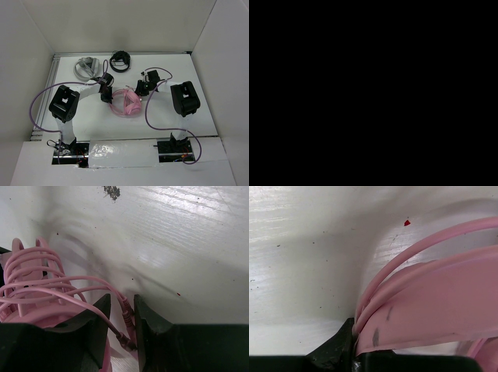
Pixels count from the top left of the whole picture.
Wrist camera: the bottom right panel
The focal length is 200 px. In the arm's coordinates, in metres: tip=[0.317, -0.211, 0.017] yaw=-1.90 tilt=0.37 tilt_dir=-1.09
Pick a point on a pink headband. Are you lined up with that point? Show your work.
Pink headband: at (443, 305)
Spot straight below the gripper: (358, 319)
Gap right in the picture ~ 0.025 m
Gap up in the picture ~ 0.052 m
Picture right, in the arm's axes = (cos(yaw), sin(yaw)) = (cos(-1.90), sin(-1.90)) = (-0.323, -0.946)
Picture up, in the arm's axes = (-sin(yaw), cos(yaw)) = (0.946, -0.323)
Move = gap right * picture right + gap up * picture up = 0.025 * (-0.323, -0.946) + 0.052 * (0.946, -0.323) = (0.041, -0.040) m
Goal = tip + move = (0.317, -0.211) + (0.041, -0.040) = (0.358, -0.251) m
Length of the move = sqrt(0.041**2 + (-0.040)**2) = 0.057 m
Lined up (within 0.02 m)? 0.057 >= 0.02, so no
